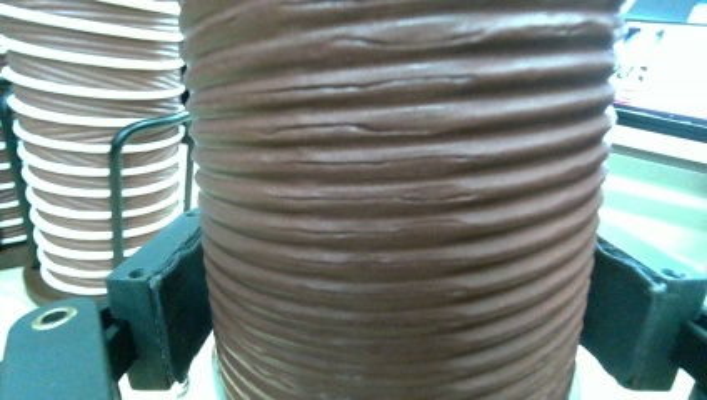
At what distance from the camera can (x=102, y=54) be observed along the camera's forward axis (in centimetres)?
17.9

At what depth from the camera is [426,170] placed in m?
0.05

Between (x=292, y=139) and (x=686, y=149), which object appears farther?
(x=686, y=149)

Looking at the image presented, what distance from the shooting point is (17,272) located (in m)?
0.25

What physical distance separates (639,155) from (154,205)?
1665 mm

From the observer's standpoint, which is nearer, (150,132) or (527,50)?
(527,50)

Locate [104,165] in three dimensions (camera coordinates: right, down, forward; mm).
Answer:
(-137, -19, 199)

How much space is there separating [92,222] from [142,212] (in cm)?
2.6

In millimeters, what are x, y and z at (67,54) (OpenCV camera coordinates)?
(-138, -70, 173)

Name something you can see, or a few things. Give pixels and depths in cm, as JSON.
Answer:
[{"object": "single brown cup", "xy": [401, 192], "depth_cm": 4.7}]

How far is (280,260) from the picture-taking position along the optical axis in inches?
2.07

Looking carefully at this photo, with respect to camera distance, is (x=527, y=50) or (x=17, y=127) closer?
(x=527, y=50)

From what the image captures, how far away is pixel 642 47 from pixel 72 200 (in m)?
2.10

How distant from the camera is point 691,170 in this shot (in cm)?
130.2

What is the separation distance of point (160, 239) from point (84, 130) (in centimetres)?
15.6

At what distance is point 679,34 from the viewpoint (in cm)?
150.0

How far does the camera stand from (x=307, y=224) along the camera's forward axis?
1.96 inches

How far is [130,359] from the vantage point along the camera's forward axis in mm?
66
